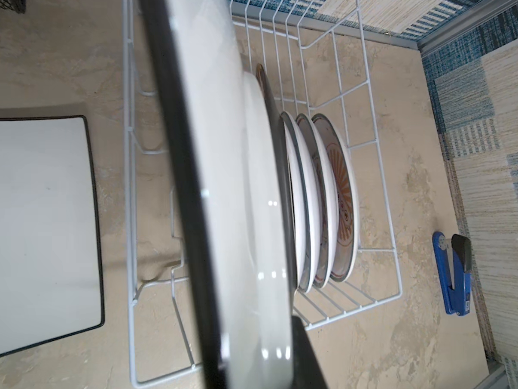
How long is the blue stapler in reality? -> 5.7 inches
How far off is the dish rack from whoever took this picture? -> 20.8 inches
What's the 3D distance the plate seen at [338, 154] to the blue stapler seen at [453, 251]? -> 17.7 inches
